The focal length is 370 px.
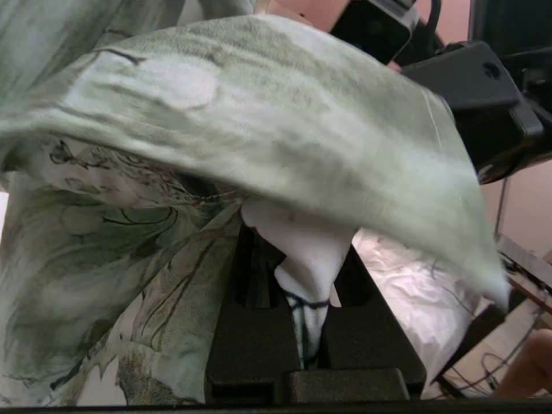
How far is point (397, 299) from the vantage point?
982 mm

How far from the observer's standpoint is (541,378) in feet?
4.262

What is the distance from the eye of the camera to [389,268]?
3.460ft

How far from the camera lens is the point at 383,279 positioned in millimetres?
1004

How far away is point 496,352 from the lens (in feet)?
6.876

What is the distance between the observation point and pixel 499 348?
2128 millimetres
